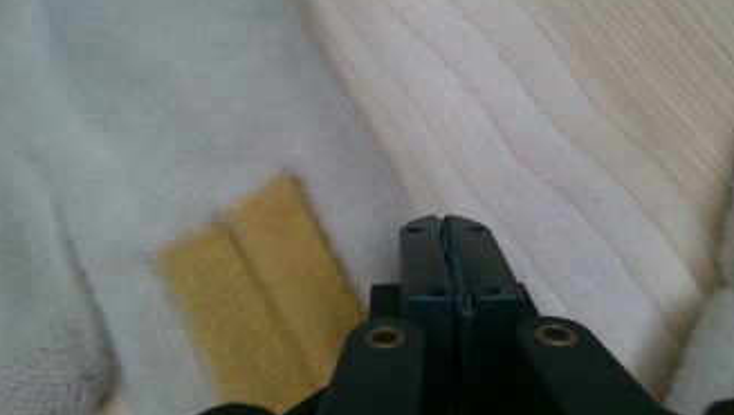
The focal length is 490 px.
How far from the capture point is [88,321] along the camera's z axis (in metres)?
0.12

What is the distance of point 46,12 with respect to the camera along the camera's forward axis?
0.13 meters

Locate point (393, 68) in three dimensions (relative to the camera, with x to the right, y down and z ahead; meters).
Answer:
(0.007, -0.037, 0.131)

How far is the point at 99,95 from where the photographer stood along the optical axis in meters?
0.12

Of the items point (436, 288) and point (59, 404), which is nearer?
point (436, 288)

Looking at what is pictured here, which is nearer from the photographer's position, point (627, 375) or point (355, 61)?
point (627, 375)

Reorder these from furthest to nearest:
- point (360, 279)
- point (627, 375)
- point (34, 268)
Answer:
point (34, 268)
point (360, 279)
point (627, 375)

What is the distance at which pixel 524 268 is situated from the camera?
11.7 centimetres

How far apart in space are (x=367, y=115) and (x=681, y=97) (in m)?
0.09

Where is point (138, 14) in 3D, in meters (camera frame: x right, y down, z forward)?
(-0.054, -0.046, 0.121)

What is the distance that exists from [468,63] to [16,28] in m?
0.11

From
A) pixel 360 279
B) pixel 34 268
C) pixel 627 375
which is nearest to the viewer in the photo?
pixel 627 375

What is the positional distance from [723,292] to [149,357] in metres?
0.14

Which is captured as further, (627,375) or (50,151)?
(50,151)

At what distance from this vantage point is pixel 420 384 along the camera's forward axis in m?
0.06

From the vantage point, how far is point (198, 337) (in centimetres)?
10.7

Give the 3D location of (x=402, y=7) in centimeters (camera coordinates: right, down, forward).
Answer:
(1.0, -5.5, 13.6)

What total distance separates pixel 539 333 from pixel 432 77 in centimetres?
8.2

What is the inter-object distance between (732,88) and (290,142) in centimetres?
12.1

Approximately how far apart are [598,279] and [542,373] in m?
0.07

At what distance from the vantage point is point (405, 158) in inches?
4.92

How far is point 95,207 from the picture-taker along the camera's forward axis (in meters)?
0.12

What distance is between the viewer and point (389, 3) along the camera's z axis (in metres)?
0.14
